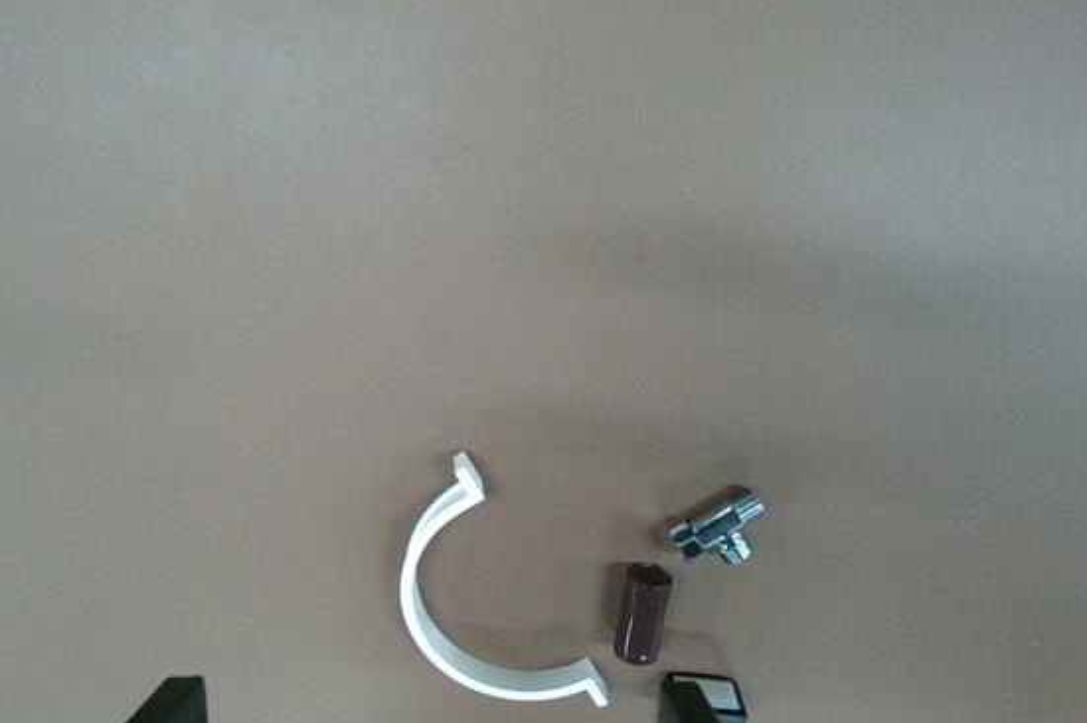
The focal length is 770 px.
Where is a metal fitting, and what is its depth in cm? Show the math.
Pixel: (714, 528)
Opposite edges: (686, 558), (766, 507)
Size in the image = √((766 - 686)² + (558 - 507)²) = 95 px
Actual size ≈ 5.8 cm
Distance from the camera = focal length · actual size / size in the image = 770 · 5.8 / 95 = 47.0 cm
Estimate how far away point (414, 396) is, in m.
0.472
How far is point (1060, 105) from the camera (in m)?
0.407
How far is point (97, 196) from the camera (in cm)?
43.8
